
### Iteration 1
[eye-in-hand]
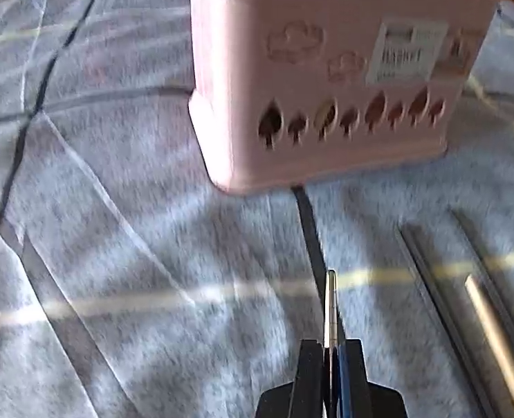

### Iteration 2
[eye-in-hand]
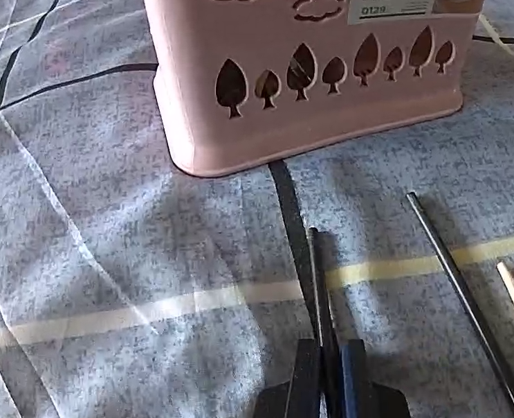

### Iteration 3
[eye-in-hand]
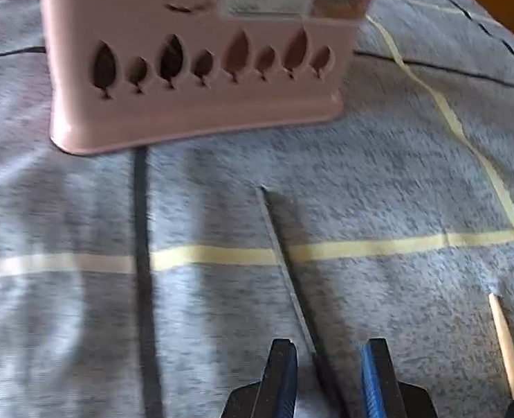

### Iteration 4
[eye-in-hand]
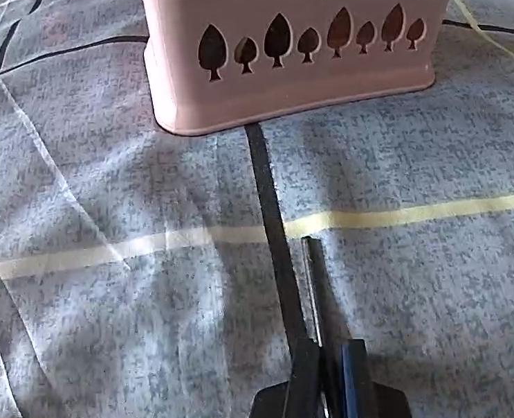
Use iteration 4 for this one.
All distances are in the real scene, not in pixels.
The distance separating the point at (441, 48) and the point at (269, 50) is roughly 12 centimetres.
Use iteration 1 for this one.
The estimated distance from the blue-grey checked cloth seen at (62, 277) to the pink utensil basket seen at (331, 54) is 15 centimetres.
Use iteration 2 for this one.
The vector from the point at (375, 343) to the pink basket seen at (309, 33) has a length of 11 centimetres.
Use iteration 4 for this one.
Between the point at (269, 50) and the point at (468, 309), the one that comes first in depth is the point at (468, 309).
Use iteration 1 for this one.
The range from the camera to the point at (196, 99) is 26 centimetres.
